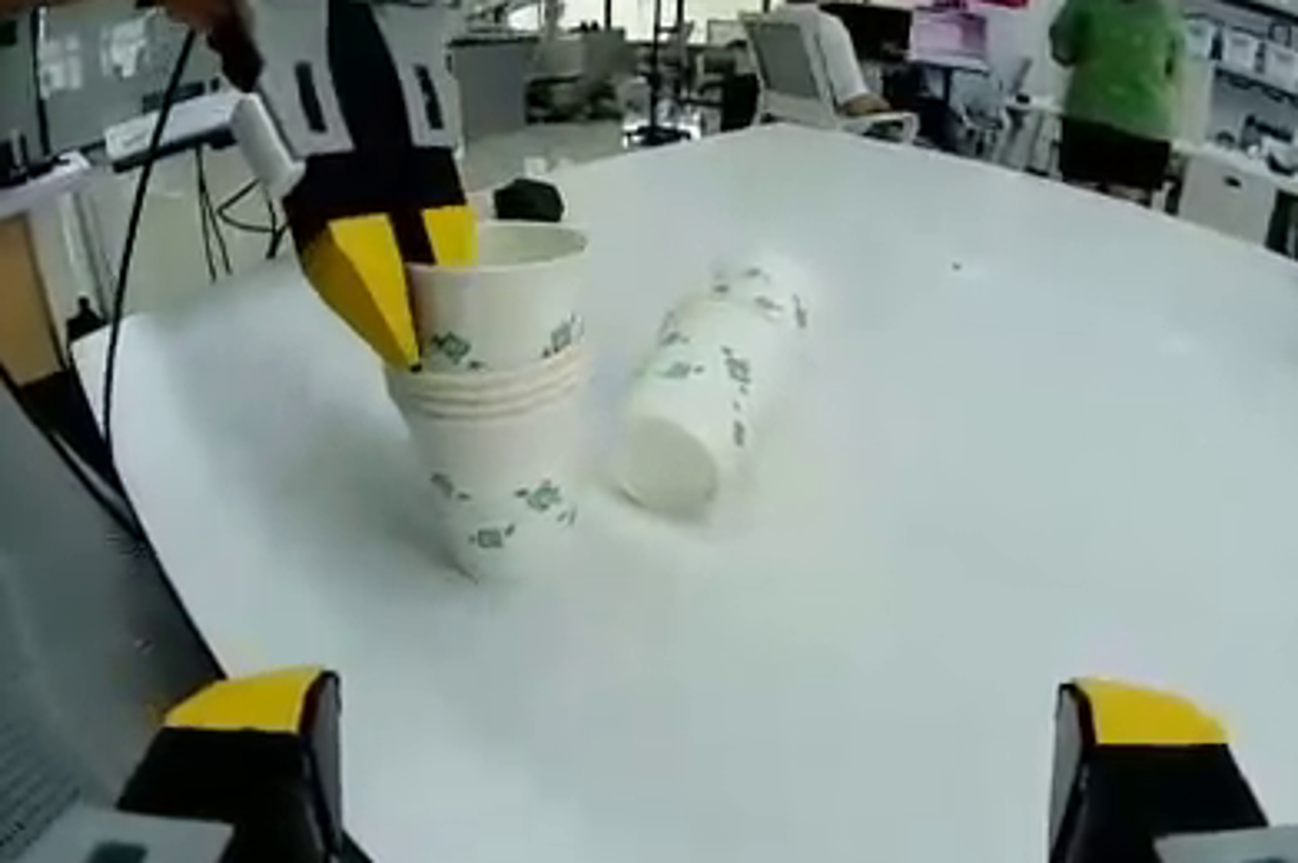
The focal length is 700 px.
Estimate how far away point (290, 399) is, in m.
0.365
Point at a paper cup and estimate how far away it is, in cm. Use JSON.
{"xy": [502, 310], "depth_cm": 20.4}
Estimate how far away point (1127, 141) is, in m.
1.972
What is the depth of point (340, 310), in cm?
19.1
